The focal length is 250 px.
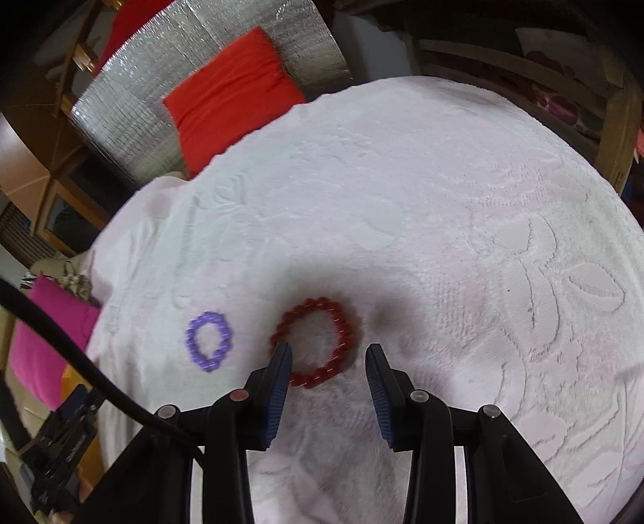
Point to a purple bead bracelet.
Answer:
(209,341)

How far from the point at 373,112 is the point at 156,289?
398mm

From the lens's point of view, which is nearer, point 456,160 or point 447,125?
point 456,160

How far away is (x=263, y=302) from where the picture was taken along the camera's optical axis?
0.20 meters

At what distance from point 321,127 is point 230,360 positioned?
0.34m

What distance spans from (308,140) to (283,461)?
0.37 metres

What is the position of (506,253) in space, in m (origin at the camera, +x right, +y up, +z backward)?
(0.120, 0.020, -0.132)

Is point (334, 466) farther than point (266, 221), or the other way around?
point (266, 221)

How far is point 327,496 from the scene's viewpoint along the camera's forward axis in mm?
106

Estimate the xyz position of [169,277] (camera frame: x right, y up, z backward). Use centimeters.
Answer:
(-21.2, 0.9, -28.6)

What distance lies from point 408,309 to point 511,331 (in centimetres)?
6.7

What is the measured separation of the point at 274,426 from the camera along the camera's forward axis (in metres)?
0.08

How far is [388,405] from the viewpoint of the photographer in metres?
0.07

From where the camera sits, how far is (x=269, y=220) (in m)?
0.24

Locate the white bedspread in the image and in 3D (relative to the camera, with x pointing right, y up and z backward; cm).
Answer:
[442,225], at (8.5, 4.3, -16.3)

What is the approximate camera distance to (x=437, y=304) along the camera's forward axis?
0.459ft

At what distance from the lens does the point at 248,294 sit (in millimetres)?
206

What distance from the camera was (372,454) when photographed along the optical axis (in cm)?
11.2

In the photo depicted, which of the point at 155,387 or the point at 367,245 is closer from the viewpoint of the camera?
the point at 367,245

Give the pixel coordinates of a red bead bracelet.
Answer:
[316,343]
